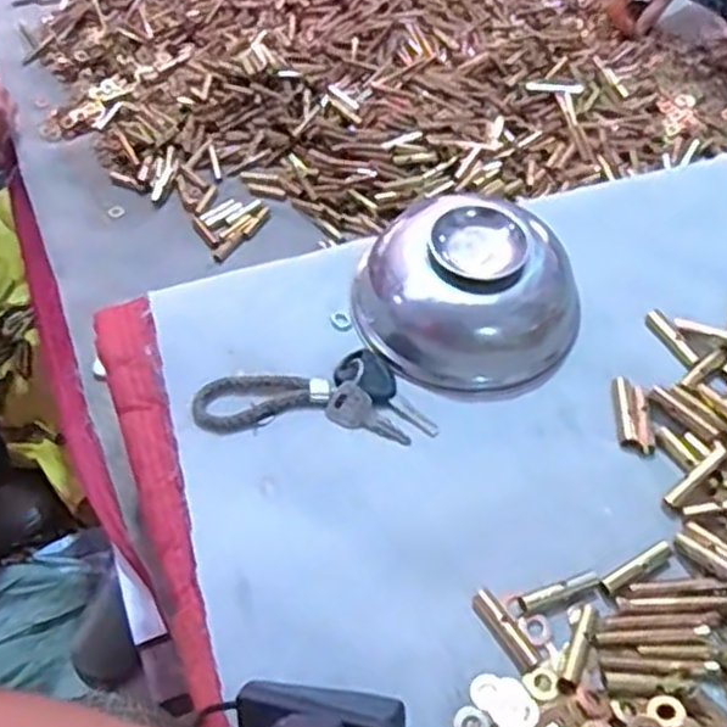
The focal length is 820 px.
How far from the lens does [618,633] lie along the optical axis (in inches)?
16.13

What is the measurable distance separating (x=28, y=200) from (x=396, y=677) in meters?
0.678

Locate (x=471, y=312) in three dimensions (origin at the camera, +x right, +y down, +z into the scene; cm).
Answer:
(6.5, -3.1, 49.2)

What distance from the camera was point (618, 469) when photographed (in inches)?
18.43

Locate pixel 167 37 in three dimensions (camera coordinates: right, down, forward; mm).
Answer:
(-246, -409, 1017)

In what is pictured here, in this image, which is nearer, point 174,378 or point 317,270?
point 174,378

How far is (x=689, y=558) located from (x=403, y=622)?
154 mm

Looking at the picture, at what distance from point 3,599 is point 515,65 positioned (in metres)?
0.857

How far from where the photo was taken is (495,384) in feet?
1.622

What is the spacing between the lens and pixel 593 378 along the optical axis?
502 millimetres

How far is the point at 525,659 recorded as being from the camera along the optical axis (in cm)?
39.9

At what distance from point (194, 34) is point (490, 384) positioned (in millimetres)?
732

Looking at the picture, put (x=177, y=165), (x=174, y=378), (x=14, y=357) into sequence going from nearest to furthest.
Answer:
(x=174, y=378) → (x=177, y=165) → (x=14, y=357)

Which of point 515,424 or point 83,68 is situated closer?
point 515,424

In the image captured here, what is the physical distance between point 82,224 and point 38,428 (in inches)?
14.48

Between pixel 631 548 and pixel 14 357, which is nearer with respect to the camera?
pixel 631 548

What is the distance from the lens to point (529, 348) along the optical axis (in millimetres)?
496

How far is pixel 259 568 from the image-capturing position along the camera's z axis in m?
0.409

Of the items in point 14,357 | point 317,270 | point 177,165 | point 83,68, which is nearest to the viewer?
point 317,270

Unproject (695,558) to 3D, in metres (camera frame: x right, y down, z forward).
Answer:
(0.172, 0.101, 0.429)

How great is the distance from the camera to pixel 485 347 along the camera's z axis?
0.492m

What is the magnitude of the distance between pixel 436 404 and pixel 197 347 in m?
0.149

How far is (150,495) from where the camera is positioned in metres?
0.453
